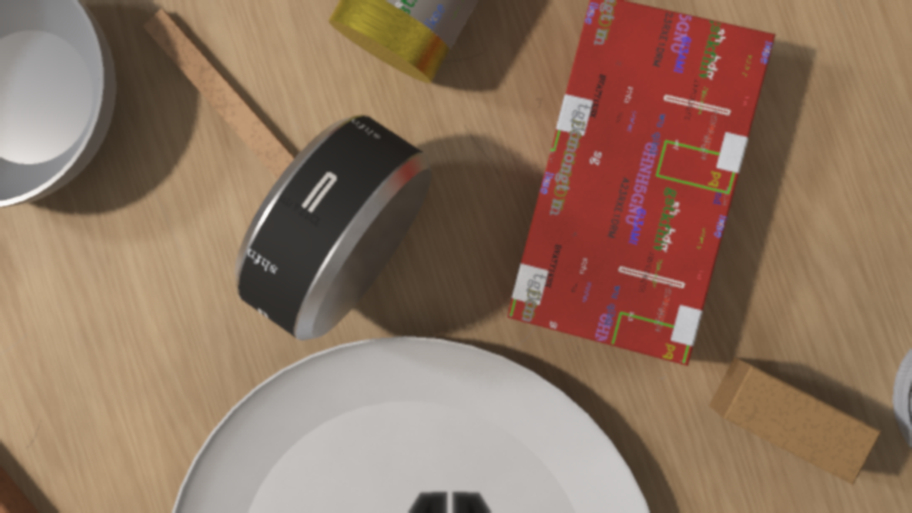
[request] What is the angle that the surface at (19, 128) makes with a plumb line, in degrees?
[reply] 90 deg.
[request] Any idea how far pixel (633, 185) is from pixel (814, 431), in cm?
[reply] 11.3cm.
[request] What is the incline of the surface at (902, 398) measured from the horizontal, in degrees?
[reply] 90 deg.
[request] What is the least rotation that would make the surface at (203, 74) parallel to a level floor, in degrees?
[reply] 0 deg.
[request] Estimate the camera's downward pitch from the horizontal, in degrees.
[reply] 84 deg.
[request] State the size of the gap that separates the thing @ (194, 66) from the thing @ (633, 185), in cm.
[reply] 9.2cm.
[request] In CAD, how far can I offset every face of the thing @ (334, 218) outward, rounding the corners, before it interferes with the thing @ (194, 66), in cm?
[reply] 0.7cm.
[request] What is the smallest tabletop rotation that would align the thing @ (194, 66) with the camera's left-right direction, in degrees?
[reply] 48 deg.
